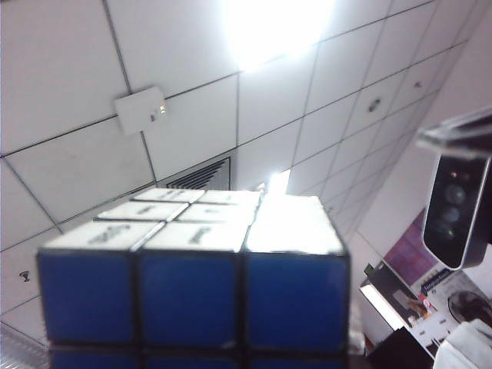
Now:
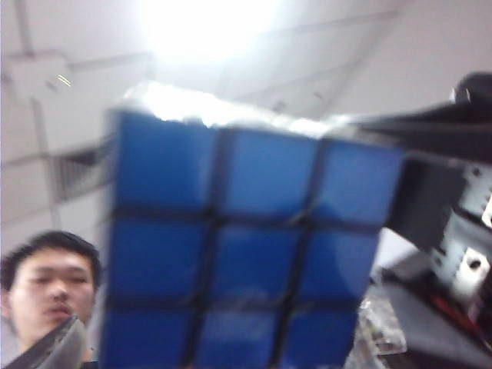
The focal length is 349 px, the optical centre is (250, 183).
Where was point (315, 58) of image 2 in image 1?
[413, 46]
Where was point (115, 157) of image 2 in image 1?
moved
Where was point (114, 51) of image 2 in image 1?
[204, 77]
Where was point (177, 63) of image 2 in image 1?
[263, 78]
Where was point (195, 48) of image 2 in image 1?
[280, 59]
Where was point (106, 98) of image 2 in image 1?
[202, 123]
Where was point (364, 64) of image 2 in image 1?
[473, 42]
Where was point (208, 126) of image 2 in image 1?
moved
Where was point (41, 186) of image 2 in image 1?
hidden
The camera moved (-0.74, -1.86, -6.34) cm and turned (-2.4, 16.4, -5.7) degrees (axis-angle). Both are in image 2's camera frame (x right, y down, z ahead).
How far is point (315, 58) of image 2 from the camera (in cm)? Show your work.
In image 1: (413, 46)
Lens distortion: small
Corrected for the turn = (413, 46) rotated by (2.4, -16.4, 5.7) degrees = (317, 53)
Disparity in y = 53 − 58 = -5 px, too small to triangulate
Estimated depth ≈ 277.0 cm
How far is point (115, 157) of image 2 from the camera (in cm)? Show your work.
In image 1: it moved, so can't triangulate
Estimated depth ≈ 7.0 cm
